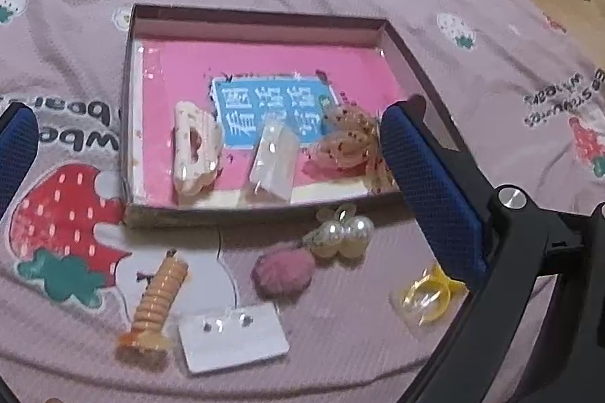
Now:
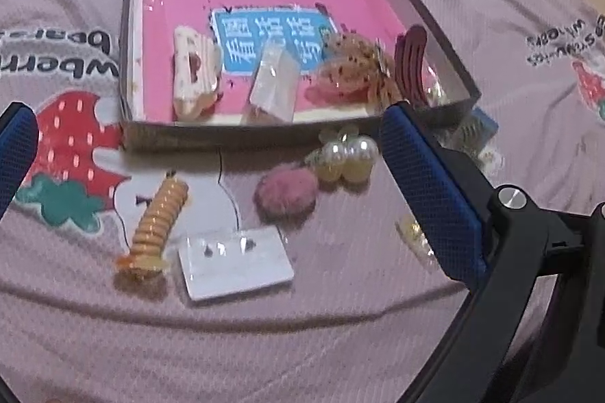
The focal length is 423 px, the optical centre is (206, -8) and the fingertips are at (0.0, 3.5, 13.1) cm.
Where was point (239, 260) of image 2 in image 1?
[236, 335]
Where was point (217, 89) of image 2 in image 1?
[217, 167]
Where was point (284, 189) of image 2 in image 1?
[281, 270]
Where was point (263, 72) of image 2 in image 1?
[263, 149]
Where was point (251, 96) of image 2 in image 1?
[251, 174]
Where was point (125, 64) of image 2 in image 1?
[126, 138]
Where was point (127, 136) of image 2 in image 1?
[128, 214]
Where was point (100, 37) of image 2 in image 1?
[100, 108]
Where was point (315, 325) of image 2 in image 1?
[308, 393]
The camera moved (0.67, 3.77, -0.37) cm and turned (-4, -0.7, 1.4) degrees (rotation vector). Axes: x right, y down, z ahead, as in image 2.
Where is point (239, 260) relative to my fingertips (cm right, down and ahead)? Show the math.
In image 1: (236, 335)
Lens distortion: too large to triangulate
Depth ≈ 21.6 cm
Right of the camera ≈ 2.0 cm
Down from the camera ≈ 16.0 cm
Offset = (right, down, depth) − fingertips = (2.0, 16.0, 21.6) − (0.0, 3.5, 13.1) = (2.0, 12.5, 8.5) cm
Would the fingertips close on that exact spot? no
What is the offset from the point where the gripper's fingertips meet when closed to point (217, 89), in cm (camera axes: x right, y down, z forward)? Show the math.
In image 1: (217, 167)
Lens distortion: too large to triangulate
Depth ≈ 30.9 cm
Right of the camera = (x − centre x) × depth ÷ focal length = (217 − 206) × 30.9 ÷ 423 = 0.8 cm
Down from the camera = (y − centre y) × depth ÷ focal length = (89 − (-8)) × 30.9 ÷ 423 = 7.1 cm
Offset = (right, down, depth) − fingertips = (0.8, 7.1, 30.9) − (0.0, 3.5, 13.1) = (0.8, 3.6, 17.8) cm
Would the fingertips close on that exact spot? no
